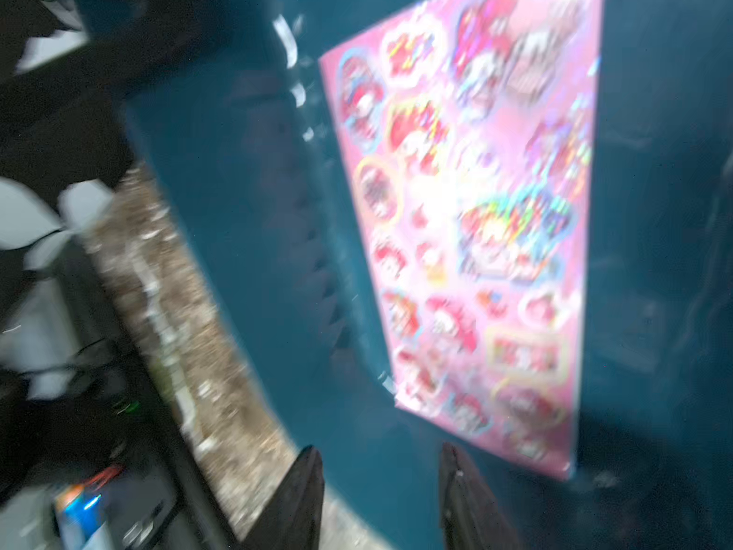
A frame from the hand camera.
[INFO] tool tip to the pink sheet at pixel (461,88) along axis: 6 cm
